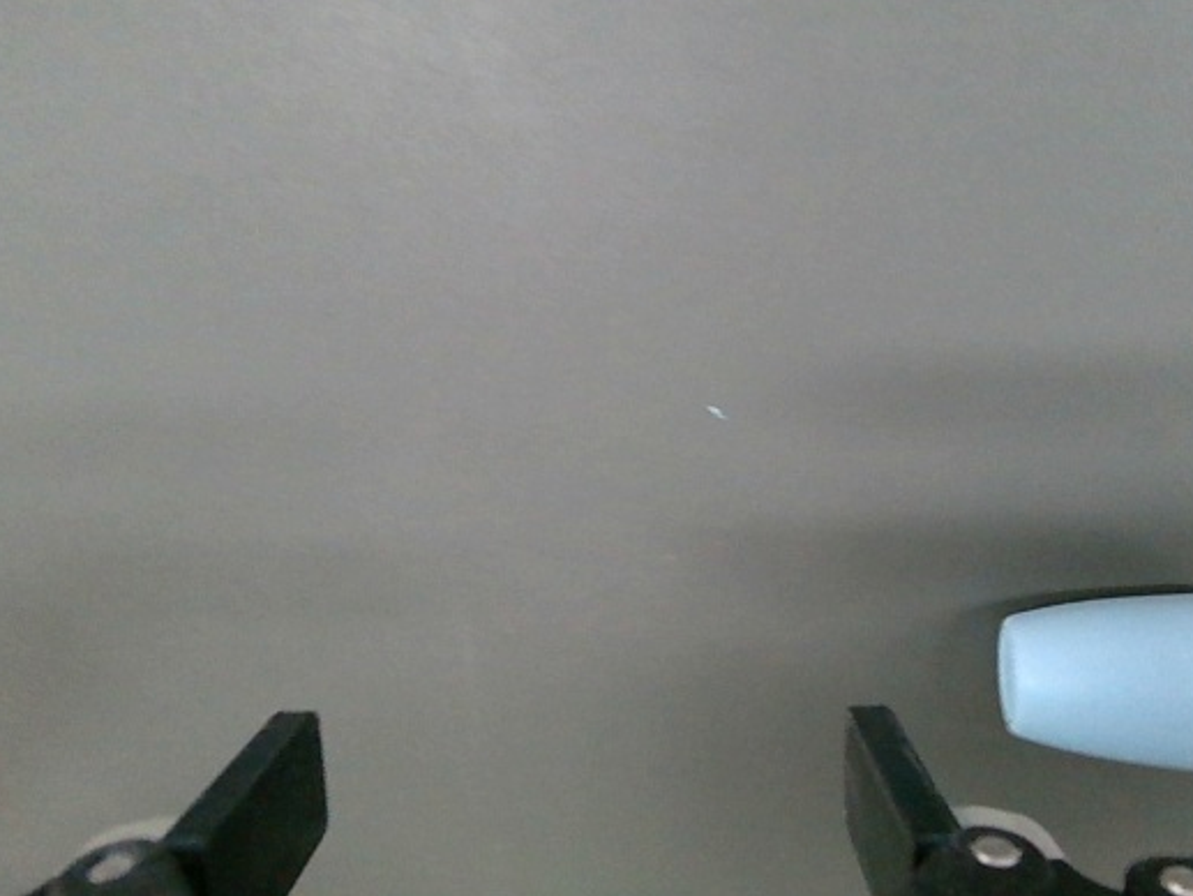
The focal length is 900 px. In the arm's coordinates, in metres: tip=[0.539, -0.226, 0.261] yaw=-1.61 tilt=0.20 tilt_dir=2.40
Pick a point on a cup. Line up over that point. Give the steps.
Cup: pixel (1168, 682)
Where the gripper would land: (697, 422)
Error right in the image ~ 0.197 m
Error up in the image ~ -0.090 m
Image right, in the arm's axes = (cos(yaw), sin(yaw)) = (cos(-1.61), sin(-1.61)) = (-0.039, -0.999)
Image up, in the arm's axes = (-sin(yaw), cos(yaw)) = (0.999, -0.039)
Move = error right * image right + error up * image up = 0.197 * (-0.039, -0.999) + (-0.090) * (0.999, -0.039) = (-0.098, -0.193) m
Target = tip + move = (0.539, -0.226) + (-0.098, -0.193) = (0.441, -0.419) m
Distance to move = sqrt((-0.098)**2 + (-0.193)**2) = 0.216 m
Lined up before moving (within 0.02 m)? 0.216 >= 0.02, so no
